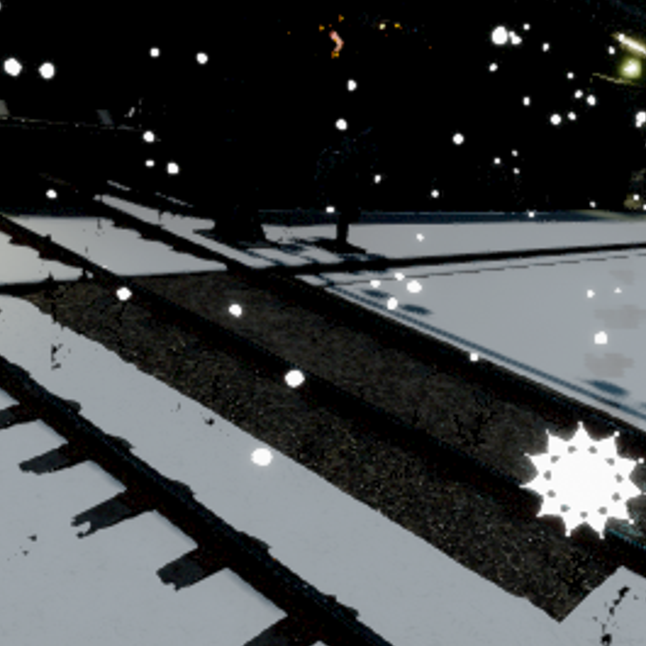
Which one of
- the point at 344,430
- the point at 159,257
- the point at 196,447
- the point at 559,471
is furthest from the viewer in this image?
the point at 159,257

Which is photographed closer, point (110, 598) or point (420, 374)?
point (110, 598)

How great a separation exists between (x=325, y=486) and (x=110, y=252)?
21.0ft

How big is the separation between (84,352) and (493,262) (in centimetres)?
1046

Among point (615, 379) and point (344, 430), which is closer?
point (344, 430)

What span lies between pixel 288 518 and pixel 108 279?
535cm

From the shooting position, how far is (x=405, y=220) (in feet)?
60.8

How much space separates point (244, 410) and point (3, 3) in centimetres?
805

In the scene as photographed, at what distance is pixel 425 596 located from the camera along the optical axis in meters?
4.87

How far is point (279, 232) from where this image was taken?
14685 mm

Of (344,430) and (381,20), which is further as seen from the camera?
(381,20)

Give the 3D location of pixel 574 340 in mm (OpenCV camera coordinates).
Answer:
(3939, 286, 11869)

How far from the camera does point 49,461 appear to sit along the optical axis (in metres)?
5.76

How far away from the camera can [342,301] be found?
1150 cm

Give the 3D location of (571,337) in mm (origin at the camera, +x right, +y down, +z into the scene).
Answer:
(3939, 250, 11989)

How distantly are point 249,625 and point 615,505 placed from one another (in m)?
3.73

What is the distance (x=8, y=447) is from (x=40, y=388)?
2.09 ft

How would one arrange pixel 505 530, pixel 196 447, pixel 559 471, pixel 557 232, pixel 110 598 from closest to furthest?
pixel 559 471, pixel 110 598, pixel 505 530, pixel 196 447, pixel 557 232

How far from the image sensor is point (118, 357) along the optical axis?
8215mm

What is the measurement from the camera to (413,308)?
1213 cm

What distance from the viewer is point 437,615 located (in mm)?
4710

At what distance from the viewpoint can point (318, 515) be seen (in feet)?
18.6

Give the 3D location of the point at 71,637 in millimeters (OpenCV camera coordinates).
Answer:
(-1307, 1667, 4167)
